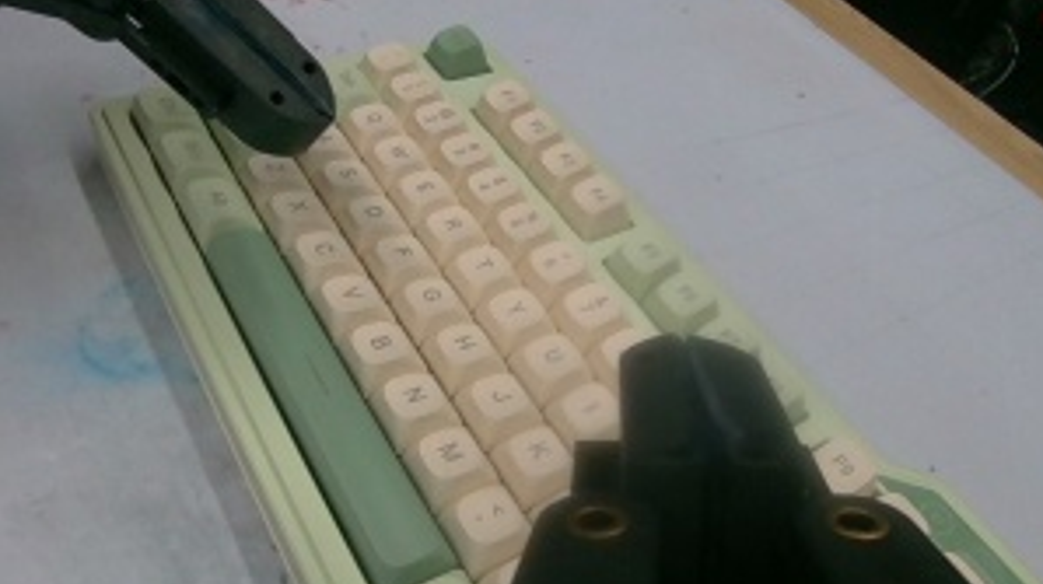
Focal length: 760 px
<question>the spacebar near (393,536) how wide
Answer in mm. Roughly is fine. Just the number.</question>
<answer>17</answer>
<question>I need to know which is nearer the camera, the spacebar near (393,536) or the keyboard near (418,274).</question>
<answer>spacebar</answer>
